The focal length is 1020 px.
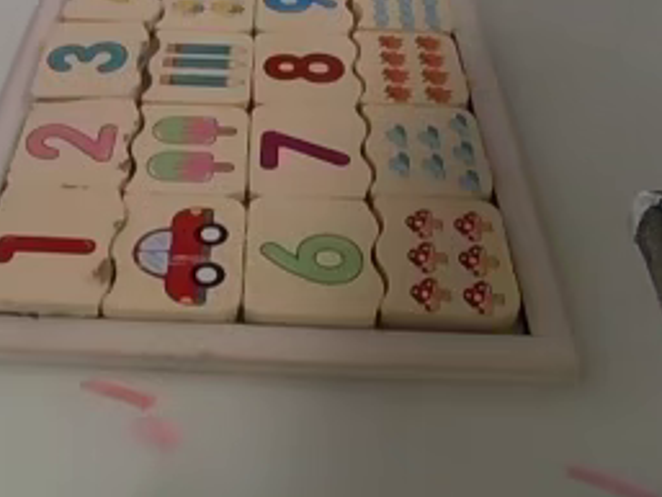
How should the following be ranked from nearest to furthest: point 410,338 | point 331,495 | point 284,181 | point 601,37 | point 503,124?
point 331,495, point 410,338, point 284,181, point 503,124, point 601,37

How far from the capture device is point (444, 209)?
9.18 inches

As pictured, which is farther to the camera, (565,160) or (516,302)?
(565,160)

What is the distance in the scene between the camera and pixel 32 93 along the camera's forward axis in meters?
0.253

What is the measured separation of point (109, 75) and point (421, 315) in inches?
4.24

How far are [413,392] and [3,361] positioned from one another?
0.257ft

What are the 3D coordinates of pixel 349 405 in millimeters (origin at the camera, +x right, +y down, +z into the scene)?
(3, 29, 197)

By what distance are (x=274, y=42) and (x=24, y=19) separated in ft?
0.246

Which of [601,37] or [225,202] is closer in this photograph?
[225,202]

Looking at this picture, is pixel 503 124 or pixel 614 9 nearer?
pixel 503 124

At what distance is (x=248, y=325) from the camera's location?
20.4cm

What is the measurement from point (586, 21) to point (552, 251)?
10.4 centimetres

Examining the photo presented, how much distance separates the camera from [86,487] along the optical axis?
17.7 centimetres

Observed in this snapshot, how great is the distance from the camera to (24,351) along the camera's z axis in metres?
0.196

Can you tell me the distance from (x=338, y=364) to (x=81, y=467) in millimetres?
52

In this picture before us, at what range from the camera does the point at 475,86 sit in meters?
0.275

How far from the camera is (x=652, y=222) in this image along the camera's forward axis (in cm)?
10.4

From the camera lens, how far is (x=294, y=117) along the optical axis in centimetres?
25.4

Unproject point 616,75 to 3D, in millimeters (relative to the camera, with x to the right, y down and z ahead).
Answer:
(77, -48, 287)

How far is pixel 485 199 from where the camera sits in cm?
23.9

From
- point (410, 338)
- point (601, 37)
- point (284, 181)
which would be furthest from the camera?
point (601, 37)

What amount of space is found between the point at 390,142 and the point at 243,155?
0.118 feet

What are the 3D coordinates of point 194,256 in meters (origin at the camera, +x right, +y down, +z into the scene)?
(-0.029, 0.001, 0.215)
